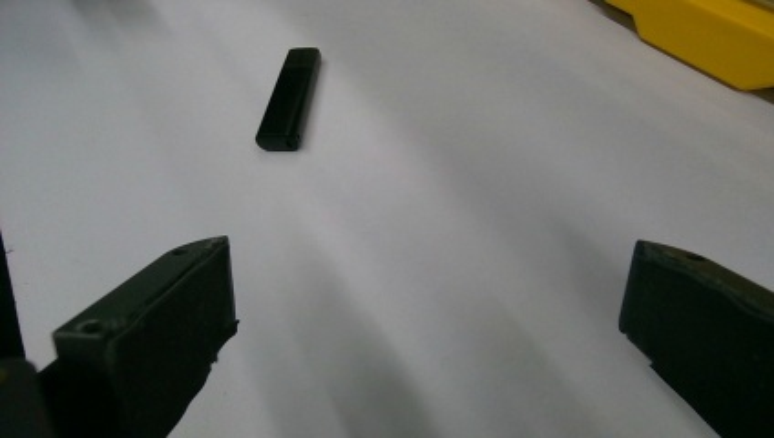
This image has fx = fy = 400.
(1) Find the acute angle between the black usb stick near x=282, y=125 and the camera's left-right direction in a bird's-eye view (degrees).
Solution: 85°.
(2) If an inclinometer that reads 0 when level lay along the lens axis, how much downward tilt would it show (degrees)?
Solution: 59°.
